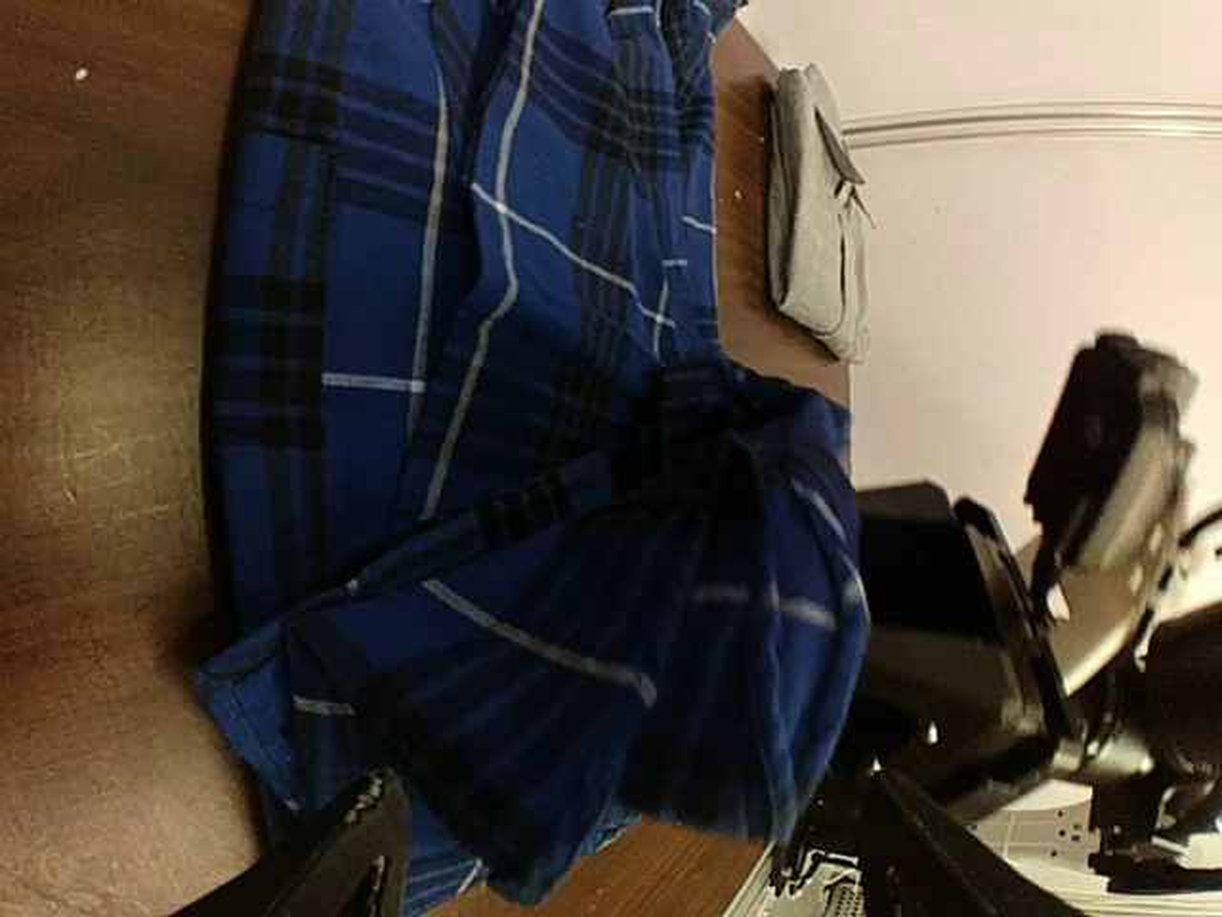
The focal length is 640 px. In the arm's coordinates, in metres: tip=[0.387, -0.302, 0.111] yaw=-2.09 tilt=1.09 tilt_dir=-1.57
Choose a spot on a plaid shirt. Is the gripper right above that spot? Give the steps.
Plaid shirt: at (461, 228)
Spot straight below the gripper: (569, 792)
Gap right in the picture ≈ 0.037 m, ignoring height (the point only appears left of the landing spot because of the viewpoint)
Gap up in the picture ≈ 0.126 m
Picture right, in the arm's axes = (cos(yaw), sin(yaw)) = (cos(-2.09), sin(-2.09)) = (-0.496, -0.868)
Picture up, in the arm's axes = (-sin(yaw), cos(yaw)) = (0.868, -0.496)
Move = gap right * picture right + gap up * picture up = 0.037 * (-0.496, -0.868) + 0.126 * (0.868, -0.496) = (0.091, -0.095) m
Goal = tip + move = (0.387, -0.302) + (0.091, -0.095) = (0.478, -0.397) m
Distance to move = sqrt(0.091^2 + (-0.095)^2) = 0.132 m
Lined up (within 0.02 m)? 0.132 >= 0.02, so no
